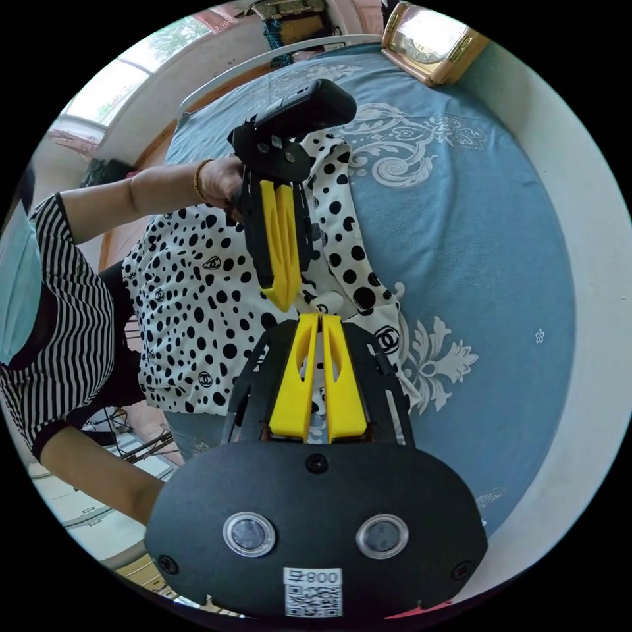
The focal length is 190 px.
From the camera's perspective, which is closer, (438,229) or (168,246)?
(438,229)

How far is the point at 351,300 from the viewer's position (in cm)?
22.3

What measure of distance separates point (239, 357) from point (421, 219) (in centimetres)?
32.5

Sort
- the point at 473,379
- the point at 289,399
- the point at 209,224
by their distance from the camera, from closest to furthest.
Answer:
1. the point at 289,399
2. the point at 473,379
3. the point at 209,224

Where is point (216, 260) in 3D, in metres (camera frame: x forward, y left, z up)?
(0.279, 0.168, 0.101)

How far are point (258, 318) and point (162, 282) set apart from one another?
288 millimetres

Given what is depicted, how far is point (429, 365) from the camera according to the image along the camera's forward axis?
0.658 feet

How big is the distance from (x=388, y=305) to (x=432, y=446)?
8.60 inches

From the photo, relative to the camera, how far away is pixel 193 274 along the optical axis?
296mm

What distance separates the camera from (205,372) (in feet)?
0.974

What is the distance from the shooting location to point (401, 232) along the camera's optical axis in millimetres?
202

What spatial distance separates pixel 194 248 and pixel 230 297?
0.501 ft

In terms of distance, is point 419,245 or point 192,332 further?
point 192,332

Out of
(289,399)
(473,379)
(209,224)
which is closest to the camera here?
(289,399)

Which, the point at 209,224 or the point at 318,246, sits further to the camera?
the point at 209,224

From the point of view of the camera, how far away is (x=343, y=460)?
0.045 meters

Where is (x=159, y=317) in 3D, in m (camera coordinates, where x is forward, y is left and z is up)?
(0.330, 0.352, 0.006)

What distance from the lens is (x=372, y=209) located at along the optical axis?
0.210 metres

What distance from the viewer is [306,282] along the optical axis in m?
0.237

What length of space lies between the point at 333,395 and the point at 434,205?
0.855 ft

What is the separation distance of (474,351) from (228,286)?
35.3 cm

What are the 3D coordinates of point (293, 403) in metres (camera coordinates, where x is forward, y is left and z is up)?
(0.067, 0.008, -0.032)

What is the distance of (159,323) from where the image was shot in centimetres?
33.1
